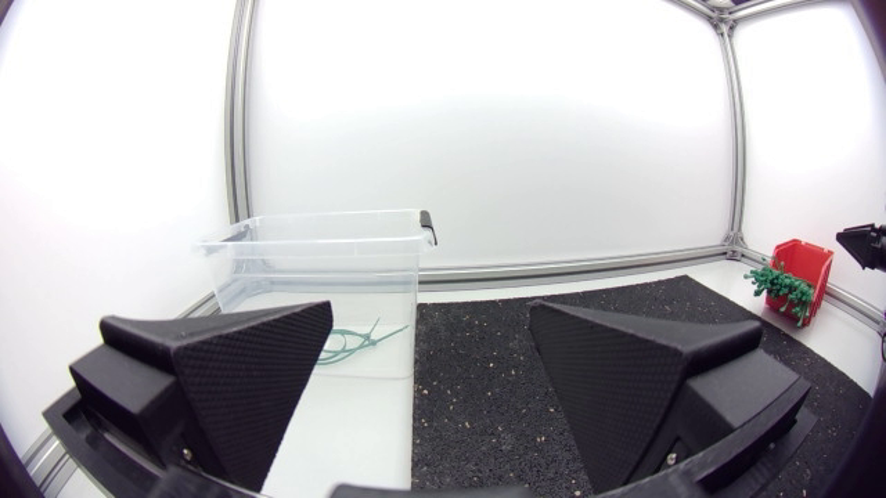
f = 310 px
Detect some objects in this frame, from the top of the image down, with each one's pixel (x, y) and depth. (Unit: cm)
clear plastic bin: [366, 264]; 30.1 cm
green cable tie: [334, 356]; 37.4 cm
black speckled mat: [487, 412]; 26.2 cm

